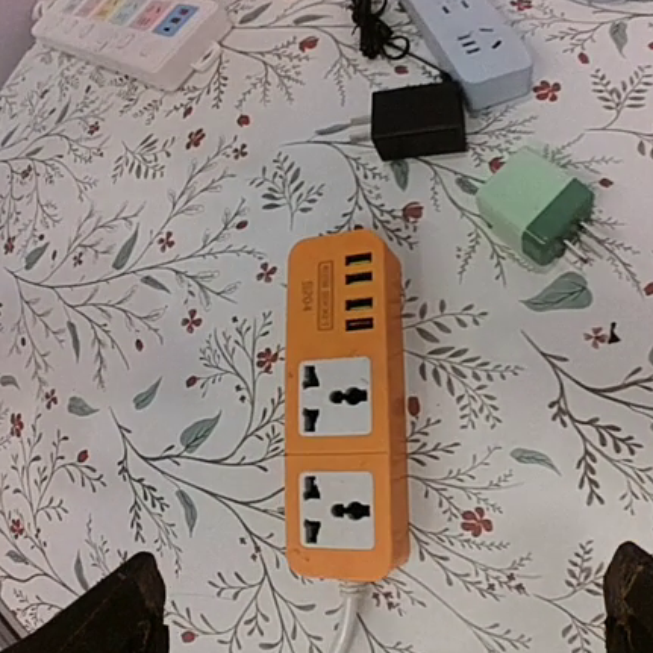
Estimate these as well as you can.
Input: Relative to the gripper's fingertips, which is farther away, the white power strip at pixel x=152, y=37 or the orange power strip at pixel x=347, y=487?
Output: white power strip
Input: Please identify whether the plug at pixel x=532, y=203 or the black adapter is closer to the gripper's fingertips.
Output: plug
